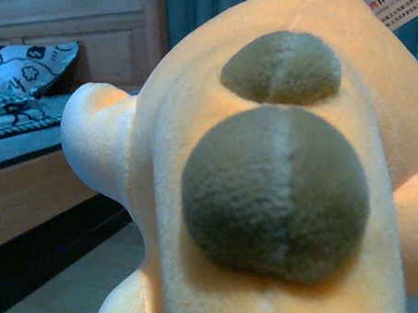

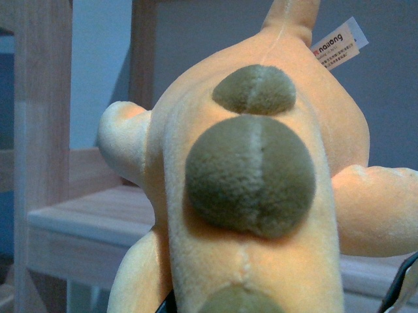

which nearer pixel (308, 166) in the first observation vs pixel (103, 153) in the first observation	pixel (308, 166) in the first observation
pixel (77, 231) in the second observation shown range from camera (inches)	11.7
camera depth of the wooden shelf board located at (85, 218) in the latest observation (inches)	12.0
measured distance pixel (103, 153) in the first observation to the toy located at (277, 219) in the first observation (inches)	3.2
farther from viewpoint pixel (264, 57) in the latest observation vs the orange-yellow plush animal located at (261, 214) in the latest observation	pixel (264, 57) in the latest observation
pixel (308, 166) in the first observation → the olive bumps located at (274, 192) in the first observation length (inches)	0.3
